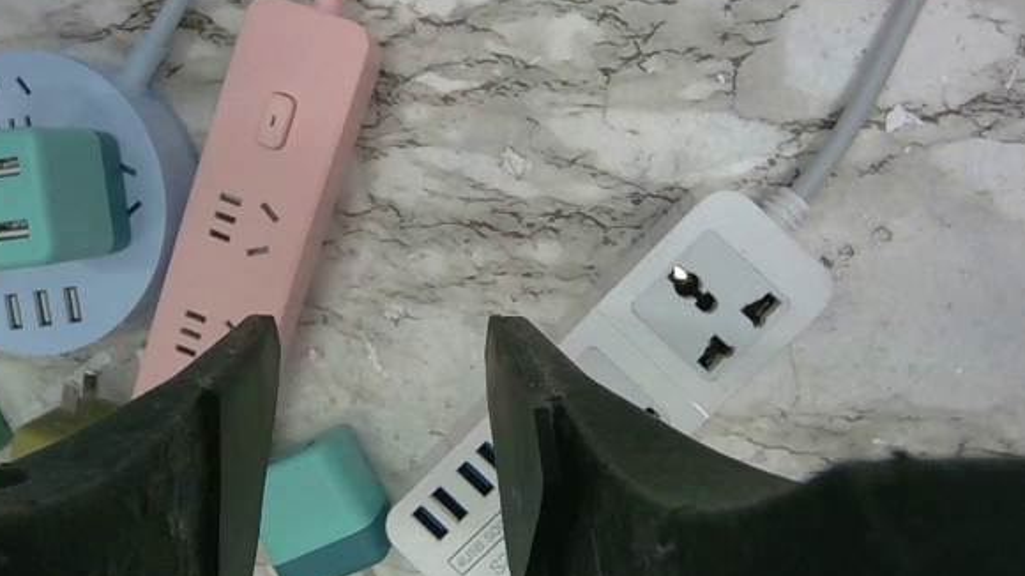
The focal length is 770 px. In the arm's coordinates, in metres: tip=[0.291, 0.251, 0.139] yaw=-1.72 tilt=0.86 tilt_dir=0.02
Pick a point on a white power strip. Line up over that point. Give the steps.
White power strip: pixel (723, 292)
Going straight down, the gripper lands at: (463, 274)
Gap right in the picture ≈ 0.082 m
Gap up in the picture ≈ -0.002 m
Picture right, in the arm's axes = (cos(yaw), sin(yaw)) = (cos(-1.72), sin(-1.72)) = (-0.149, -0.989)
Picture up, in the arm's axes = (-sin(yaw), cos(yaw)) = (0.989, -0.149)
Move = gap right * picture right + gap up * picture up = 0.082 * (-0.149, -0.989) + (-0.002) * (0.989, -0.149) = (-0.014, -0.081) m
Target = tip + move = (0.291, 0.251) + (-0.014, -0.081) = (0.277, 0.170) m
Length of the move = sqrt((-0.014)^2 + (-0.081)^2) = 0.082 m
Lined up already (within 0.02 m)? 0.082 >= 0.02, so no
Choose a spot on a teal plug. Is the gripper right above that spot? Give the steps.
Teal plug: pixel (46, 197)
Going straight down, the gripper lands at: (463, 274)
Gap right in the picture ≈ -0.110 m
Gap up in the picture ≈ 0.027 m
Picture right, in the arm's axes = (cos(yaw), sin(yaw)) = (cos(-1.72), sin(-1.72)) = (-0.149, -0.989)
Picture up, in the arm's axes = (-sin(yaw), cos(yaw)) = (0.989, -0.149)
Move = gap right * picture right + gap up * picture up = -0.110 * (-0.149, -0.989) + 0.027 * (0.989, -0.149) = (0.043, 0.105) m
Target = tip + move = (0.291, 0.251) + (0.043, 0.105) = (0.334, 0.356) m
Length of the move = sqrt(0.043^2 + 0.105^2) = 0.113 m
Lined up (within 0.02 m)? 0.113 >= 0.02, so no
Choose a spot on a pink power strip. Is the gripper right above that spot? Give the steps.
Pink power strip: pixel (306, 62)
Going straight down, the gripper lands at: (463, 274)
Gap right in the picture ≈ -0.047 m
Gap up in the picture ≈ 0.071 m
Picture right, in the arm's axes = (cos(yaw), sin(yaw)) = (cos(-1.72), sin(-1.72)) = (-0.149, -0.989)
Picture up, in the arm's axes = (-sin(yaw), cos(yaw)) = (0.989, -0.149)
Move = gap right * picture right + gap up * picture up = -0.047 * (-0.149, -0.989) + 0.071 * (0.989, -0.149) = (0.077, 0.036) m
Target = tip + move = (0.291, 0.251) + (0.077, 0.036) = (0.368, 0.287) m
Length of the move = sqrt(0.077^2 + 0.036^2) = 0.085 m
Lined up (within 0.02 m)? 0.085 >= 0.02, so no
